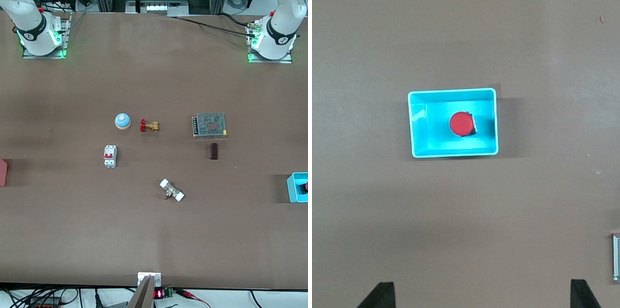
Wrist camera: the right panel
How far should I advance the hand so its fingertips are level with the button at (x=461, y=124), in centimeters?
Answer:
roughly 32.9 centimeters
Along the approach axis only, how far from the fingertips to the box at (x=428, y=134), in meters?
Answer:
roughly 0.403 meters
